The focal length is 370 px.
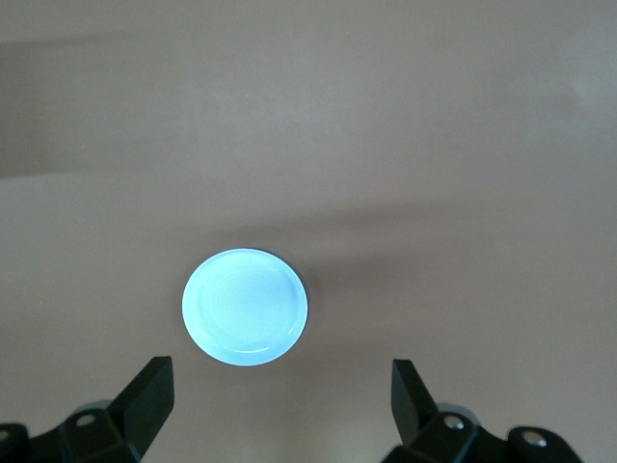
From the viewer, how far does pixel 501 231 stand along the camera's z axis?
1.834ft

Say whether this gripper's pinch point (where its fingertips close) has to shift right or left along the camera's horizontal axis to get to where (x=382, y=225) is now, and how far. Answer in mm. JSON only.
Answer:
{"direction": "right", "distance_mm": 116}

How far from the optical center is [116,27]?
1.601 feet

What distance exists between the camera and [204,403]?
595mm

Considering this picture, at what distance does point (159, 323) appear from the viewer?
1.860 feet

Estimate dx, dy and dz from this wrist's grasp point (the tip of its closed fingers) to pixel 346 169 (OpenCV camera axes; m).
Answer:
(0.062, -0.151, 0.370)

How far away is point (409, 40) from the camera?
1.656 feet

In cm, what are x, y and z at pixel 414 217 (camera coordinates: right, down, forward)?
(15.2, -2.3, 55.0)

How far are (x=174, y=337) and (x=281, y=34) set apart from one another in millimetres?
466

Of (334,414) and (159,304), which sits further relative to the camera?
(334,414)

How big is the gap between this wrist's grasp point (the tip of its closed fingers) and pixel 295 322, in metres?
0.410

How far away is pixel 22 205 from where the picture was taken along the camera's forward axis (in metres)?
0.526

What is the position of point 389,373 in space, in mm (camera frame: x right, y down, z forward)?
(127, 226, 596)

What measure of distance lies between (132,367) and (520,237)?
62.9 cm

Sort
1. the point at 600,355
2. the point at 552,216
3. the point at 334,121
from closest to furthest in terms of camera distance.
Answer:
the point at 334,121 < the point at 552,216 < the point at 600,355

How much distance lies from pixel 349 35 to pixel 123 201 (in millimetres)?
390

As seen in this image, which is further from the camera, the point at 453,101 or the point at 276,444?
the point at 276,444

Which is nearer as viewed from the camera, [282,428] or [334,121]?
[334,121]

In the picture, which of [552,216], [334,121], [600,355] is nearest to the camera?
[334,121]

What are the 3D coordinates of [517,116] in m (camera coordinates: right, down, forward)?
(0.295, -0.167, 0.528)

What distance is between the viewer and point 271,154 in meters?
0.526

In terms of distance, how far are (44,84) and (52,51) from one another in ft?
0.144

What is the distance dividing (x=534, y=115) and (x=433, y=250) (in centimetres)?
23.9

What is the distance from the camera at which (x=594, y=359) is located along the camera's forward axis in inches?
23.78

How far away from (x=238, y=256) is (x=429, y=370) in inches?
13.96

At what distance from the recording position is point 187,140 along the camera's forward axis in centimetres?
51.8

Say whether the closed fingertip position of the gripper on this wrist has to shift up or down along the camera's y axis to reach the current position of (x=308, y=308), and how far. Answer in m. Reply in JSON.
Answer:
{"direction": "down", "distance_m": 0.055}
